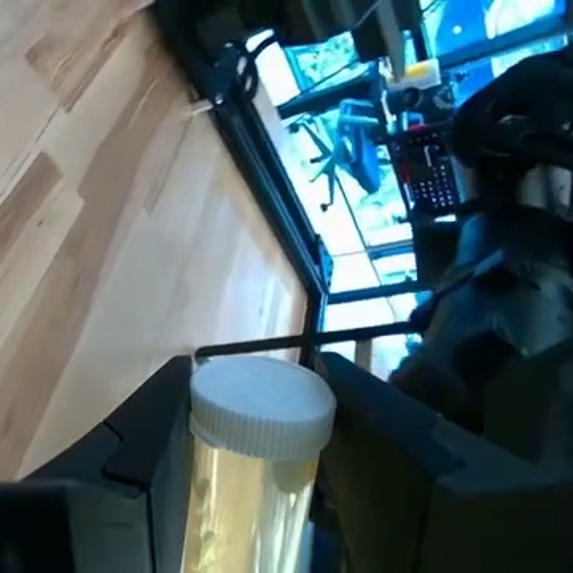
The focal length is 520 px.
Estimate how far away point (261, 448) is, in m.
0.09
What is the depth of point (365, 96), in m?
2.31
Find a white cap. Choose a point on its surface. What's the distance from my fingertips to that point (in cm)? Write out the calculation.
Where the fingertips would meet: pixel (261, 375), depth: about 10.9 cm
White cap: pixel (261, 400), depth: about 8.8 cm
Ahead = object depth - fingertip depth = 8.8 - 10.9 = -2.1 cm
Right of the fingertips: about -0.2 cm
Down from the fingertips: about 0.1 cm
Total distance = sqrt(ahead^2 + right^2 + down^2) = sqrt((-2.1)^2 + (-0.2)^2 + 0.1^2) = 2.1 cm
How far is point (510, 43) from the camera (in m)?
3.16
